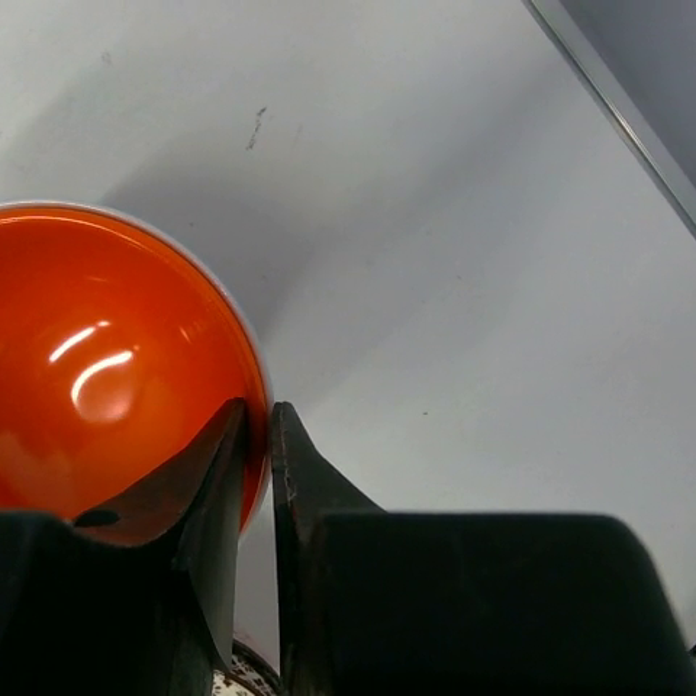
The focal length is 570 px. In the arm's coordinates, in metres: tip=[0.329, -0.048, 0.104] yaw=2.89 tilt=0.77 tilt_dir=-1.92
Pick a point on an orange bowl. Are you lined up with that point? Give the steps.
Orange bowl: pixel (42, 348)
Spot straight below the gripper: (258, 415)
Gap right in the picture ≈ -0.066 m
Gap up in the picture ≈ 0.014 m
Picture right, in the arm's axes = (cos(yaw), sin(yaw)) = (cos(2.89), sin(2.89)) = (-0.969, 0.249)
Picture up, in the arm's axes = (-sin(yaw), cos(yaw)) = (-0.249, -0.969)
Move = gap right × picture right + gap up × picture up = -0.066 × (-0.969, 0.249) + 0.014 × (-0.249, -0.969) = (0.060, -0.030) m
Target = tip + move = (0.329, -0.048) + (0.060, -0.030) = (0.389, -0.078) m
Distance to move = √(0.060² + (-0.030)²) = 0.067 m
Lined up (within 0.02 m)? 0.067 ≥ 0.02, so no
